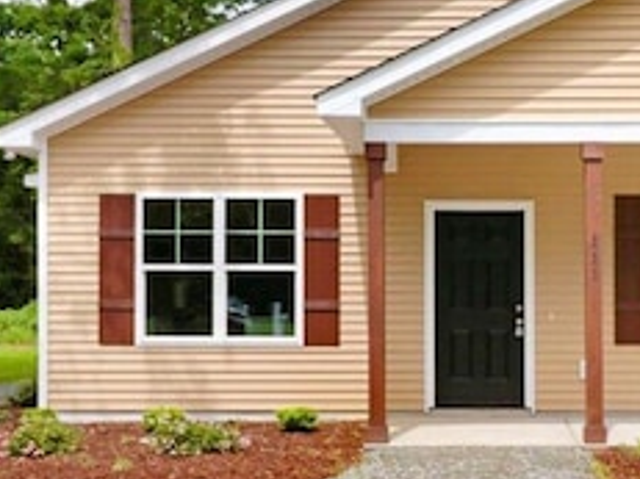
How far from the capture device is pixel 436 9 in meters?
10.8

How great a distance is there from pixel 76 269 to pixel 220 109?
84.2 inches

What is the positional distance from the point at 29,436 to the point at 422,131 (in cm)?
410

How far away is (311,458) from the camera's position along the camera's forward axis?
869cm

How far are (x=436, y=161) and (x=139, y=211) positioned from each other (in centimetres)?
299

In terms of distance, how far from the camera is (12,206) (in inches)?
1283

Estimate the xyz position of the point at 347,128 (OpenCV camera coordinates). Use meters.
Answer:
(0.26, -0.97, 9.24)

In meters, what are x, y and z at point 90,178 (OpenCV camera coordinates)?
(-2.23, -0.62, 10.87)

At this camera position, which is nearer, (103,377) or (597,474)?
(597,474)

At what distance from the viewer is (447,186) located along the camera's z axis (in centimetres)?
1073

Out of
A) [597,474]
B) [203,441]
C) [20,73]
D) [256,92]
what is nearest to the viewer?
[597,474]

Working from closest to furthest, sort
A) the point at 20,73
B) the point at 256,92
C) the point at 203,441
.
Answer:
the point at 203,441, the point at 256,92, the point at 20,73

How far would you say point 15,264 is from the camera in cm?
3308

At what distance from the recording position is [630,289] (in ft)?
34.3

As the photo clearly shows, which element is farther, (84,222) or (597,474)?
(84,222)

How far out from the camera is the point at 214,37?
1053 cm

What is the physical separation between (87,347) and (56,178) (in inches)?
67.0

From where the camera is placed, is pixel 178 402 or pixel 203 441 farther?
pixel 178 402

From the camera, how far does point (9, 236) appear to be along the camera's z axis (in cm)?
3229

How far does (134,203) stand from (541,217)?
4.07 meters

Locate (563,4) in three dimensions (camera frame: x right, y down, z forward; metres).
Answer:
(2.07, -2.00, 8.65)

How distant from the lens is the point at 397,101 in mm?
8998

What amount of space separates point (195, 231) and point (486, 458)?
155 inches
